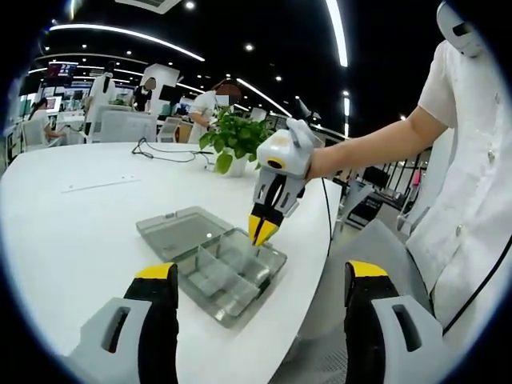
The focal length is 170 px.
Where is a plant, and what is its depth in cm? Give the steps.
Pixel: (238, 134)
Edges: (216, 166), (249, 119)
Apparent size = sqrt((249 - 216)^2 + (166 - 119)^2) = 57 px
True size: about 25.0 cm
Depth = focal length * true size / apparent size = 170 * 25.0 / 57 = 74.6 cm
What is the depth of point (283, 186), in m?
0.287
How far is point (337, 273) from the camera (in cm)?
29.6
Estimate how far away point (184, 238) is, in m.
0.271
